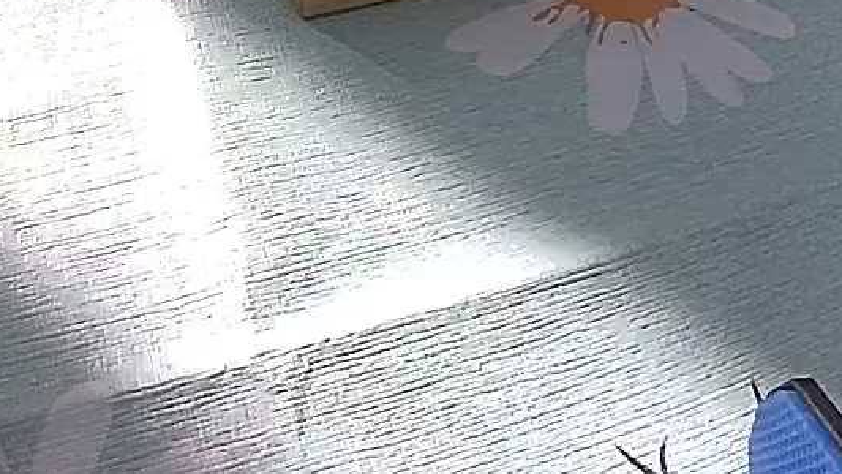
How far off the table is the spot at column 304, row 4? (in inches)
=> 0.0 inches
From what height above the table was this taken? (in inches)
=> 4.6 inches
